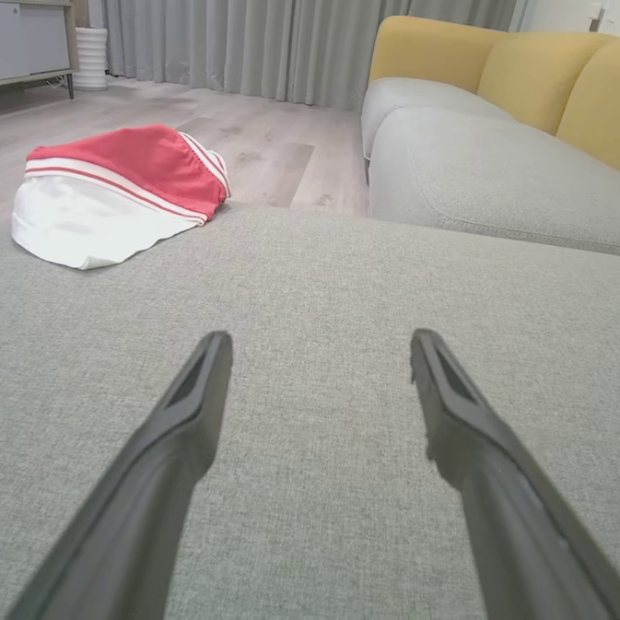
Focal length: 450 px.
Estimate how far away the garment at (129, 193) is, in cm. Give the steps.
True size ≈ 19.6 cm
Edges: (12, 219), (225, 172)
Size in pixels = √((225 − 12)² + (219 − 172)²) = 218 px
Distance from the camera = focal length × true size / size in pixels = 450 × 19.6 / 218 = 40.5 cm
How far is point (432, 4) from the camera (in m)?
3.18
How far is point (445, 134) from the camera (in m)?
1.05
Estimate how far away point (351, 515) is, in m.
0.19
